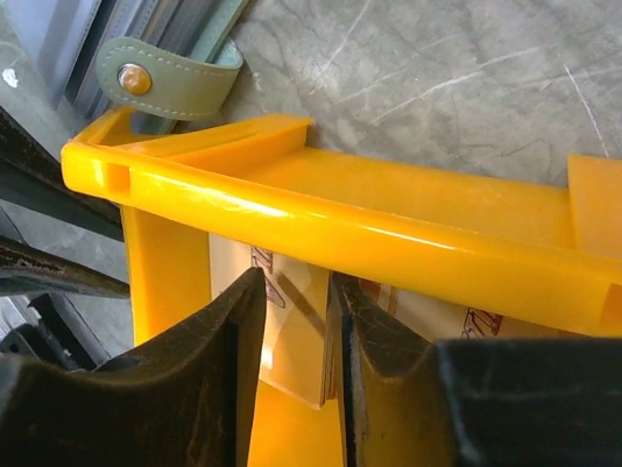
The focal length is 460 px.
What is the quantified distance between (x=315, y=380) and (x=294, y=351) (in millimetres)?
13

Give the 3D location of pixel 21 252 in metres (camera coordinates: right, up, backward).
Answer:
(-0.092, -0.006, -0.146)

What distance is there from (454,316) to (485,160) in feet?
0.154

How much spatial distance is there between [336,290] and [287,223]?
0.048 meters

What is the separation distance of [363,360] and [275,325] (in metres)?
0.092

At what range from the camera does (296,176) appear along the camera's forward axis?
0.122 meters

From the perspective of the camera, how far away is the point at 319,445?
0.532ft

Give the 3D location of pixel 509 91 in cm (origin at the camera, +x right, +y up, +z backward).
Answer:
(5.4, 3.9, -12.3)

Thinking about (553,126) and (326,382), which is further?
(326,382)

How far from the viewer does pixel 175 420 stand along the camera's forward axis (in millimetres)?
56

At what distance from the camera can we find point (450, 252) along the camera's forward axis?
2.63 inches

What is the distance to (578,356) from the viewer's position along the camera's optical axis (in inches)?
1.33

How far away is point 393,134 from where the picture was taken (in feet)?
0.465

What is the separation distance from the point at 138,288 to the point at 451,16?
5.07 inches

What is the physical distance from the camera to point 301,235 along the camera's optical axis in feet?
0.259

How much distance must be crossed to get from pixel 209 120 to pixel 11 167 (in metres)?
0.067

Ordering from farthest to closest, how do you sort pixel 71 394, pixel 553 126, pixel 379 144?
pixel 379 144 → pixel 553 126 → pixel 71 394

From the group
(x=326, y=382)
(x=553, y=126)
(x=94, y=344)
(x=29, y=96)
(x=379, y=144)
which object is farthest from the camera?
(x=94, y=344)

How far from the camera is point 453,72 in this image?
12.8 cm

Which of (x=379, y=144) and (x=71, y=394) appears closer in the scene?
(x=71, y=394)

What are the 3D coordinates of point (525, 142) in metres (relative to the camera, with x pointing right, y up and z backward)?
(0.060, 0.025, -0.126)

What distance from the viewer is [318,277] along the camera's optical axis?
0.149 m

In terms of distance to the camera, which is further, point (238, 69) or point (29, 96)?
point (29, 96)
